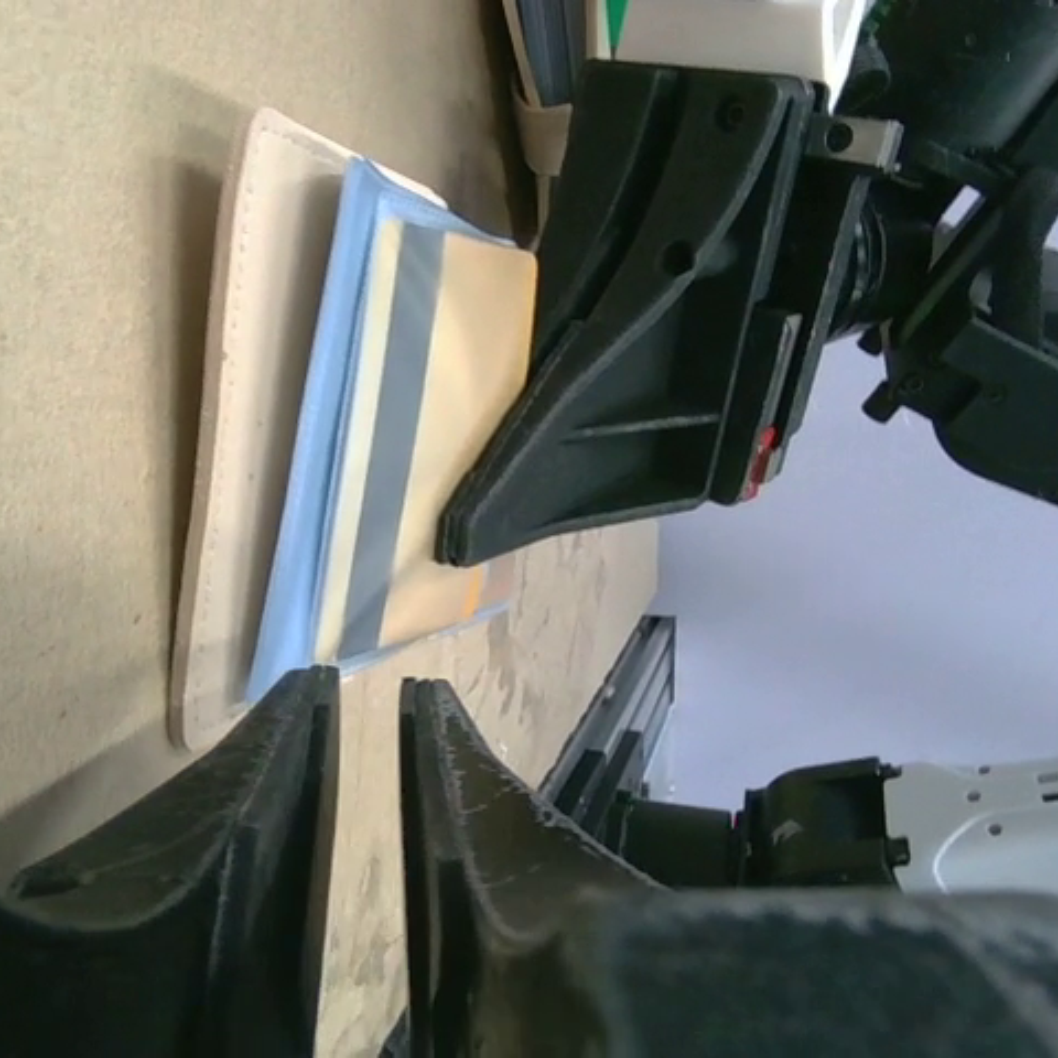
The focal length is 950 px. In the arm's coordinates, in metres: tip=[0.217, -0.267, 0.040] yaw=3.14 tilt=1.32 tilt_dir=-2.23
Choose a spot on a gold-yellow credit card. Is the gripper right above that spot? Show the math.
Gold-yellow credit card: pixel (461, 419)
Spot straight below the gripper: (197, 679)
Error right in the picture ~ 0.053 m
Error up in the picture ~ 0.050 m
Picture right, in the arm's axes = (cos(yaw), sin(yaw)) = (cos(3.14), sin(3.14)) = (-1.000, 0.002)
Picture up, in the arm's axes = (-sin(yaw), cos(yaw)) = (-0.002, -1.000)
Move = error right * picture right + error up * picture up = 0.053 * (-1.000, 0.002) + 0.050 * (-0.002, -1.000) = (-0.053, -0.050) m
New position = tip + move = (0.217, -0.267) + (-0.053, -0.050) = (0.164, -0.317) m
Distance to move = sqrt((-0.053)**2 + (-0.050)**2) = 0.073 m
Lined up (within 0.02 m)? 0.073 >= 0.02, so no
